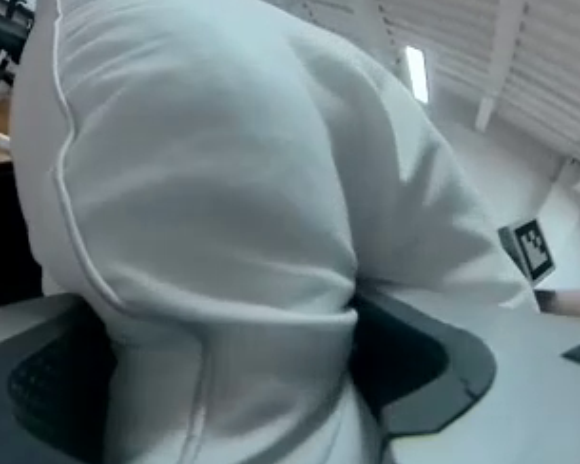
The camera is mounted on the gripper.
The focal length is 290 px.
From the surface at (x=501, y=170), how far is the surface at (x=364, y=31)?
A: 745 centimeters
B: 461 centimeters
C: 285 centimeters
D: 176 centimeters
Answer: C
How far away does the surface at (x=501, y=170) sit from the point where this was shot?
A: 699 centimeters
B: 388 centimeters
C: 1259 centimeters
Answer: B
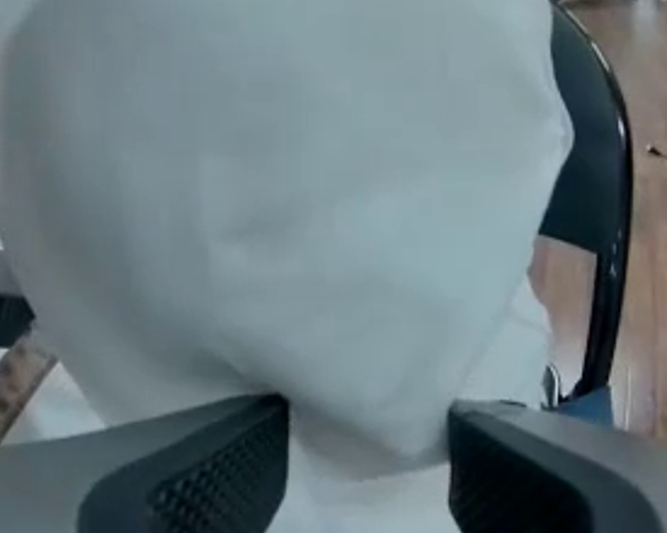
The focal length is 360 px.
From the surface at (x=605, y=318), how far is the surface at (x=626, y=25)?
A: 120 centimeters
B: 186 centimeters
C: 445 centimeters
D: 288 centimeters
Answer: D
How far away does the surface at (x=648, y=408) sit from the point where this was shot?
A: 97 centimeters
B: 137 centimeters
C: 68 centimeters
D: 48 centimeters
Answer: C
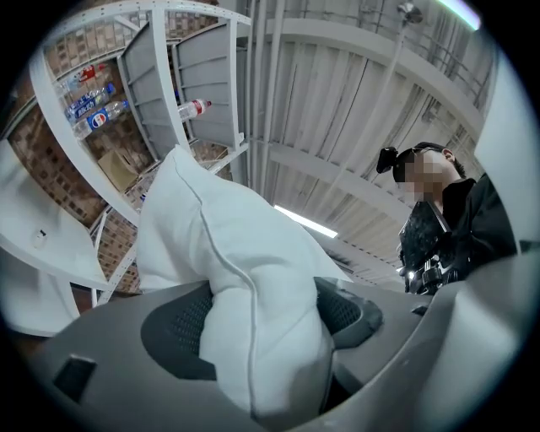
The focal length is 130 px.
From the surface at (x=213, y=133), how far is the surface at (x=348, y=210)?
A: 1031 centimeters
B: 503 centimeters
C: 120 centimeters
D: 245 centimeters
Answer: D
How far away does the surface at (x=348, y=210) sit from the point where this was shot?
A: 113 centimeters
B: 224 centimeters
Answer: B
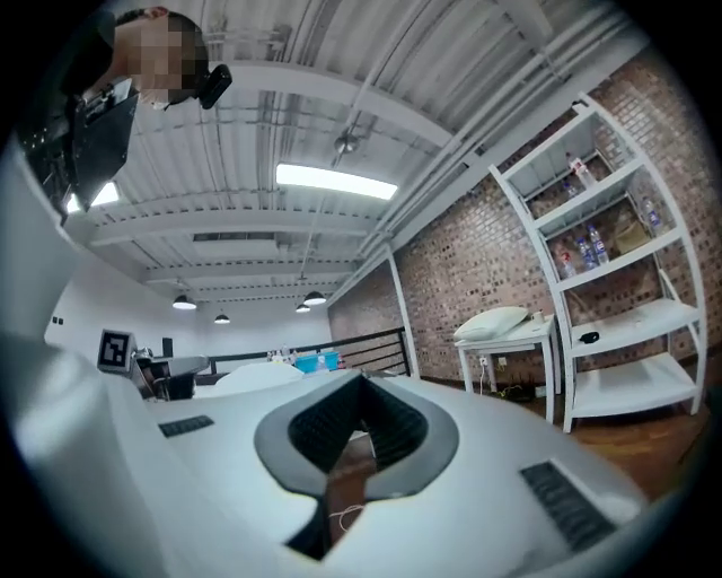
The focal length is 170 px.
From the surface at (x=231, y=323), how far is the surface at (x=384, y=236)?
A: 1022 centimeters
B: 312 centimeters
C: 565 centimeters
D: 1851 centimeters
Answer: C
How far away does the surface at (x=361, y=146) sit from the point where this was shot?
A: 311 centimeters
B: 46 centimeters
C: 87 centimeters
D: 165 centimeters
Answer: D
